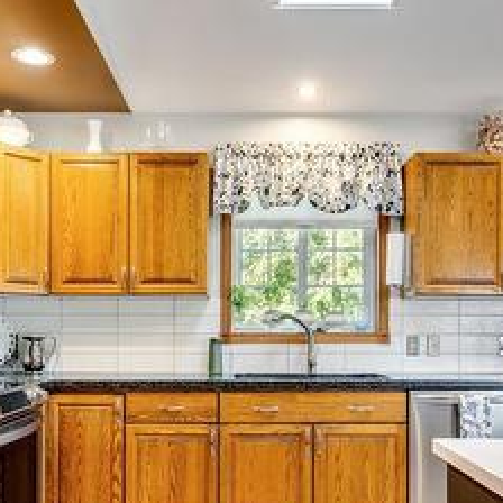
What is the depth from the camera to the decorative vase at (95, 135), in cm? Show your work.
Opposite edges: (94, 118), (94, 152)
Actual size across the line of sight ~ 19.3 cm
Size in pixels = 152 - 118 = 34 px
Focal length ~ 710 px
Distance = focal length * actual size / size in pixels = 710 * 19.3 / 34 = 403.0 cm
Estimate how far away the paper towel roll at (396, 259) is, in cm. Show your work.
Opposite edges: (398, 231), (397, 287)
Actual size across the line of sight ~ 31.6 cm
Size in pixels = sqrt((398 - 397)**2 + (287 - 231)**2) = 56 px
Distance = focal length * actual size / size in pixels = 710 * 31.6 / 56 = 400.6 cm
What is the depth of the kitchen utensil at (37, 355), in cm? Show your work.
Opposite edges: (17, 350), (57, 350)
Actual size across the line of sight ~ 22.6 cm
Size in pixels = 57 - 17 = 40 px
Distance = focal length * actual size / size in pixels = 710 * 22.6 / 40 = 401.2 cm
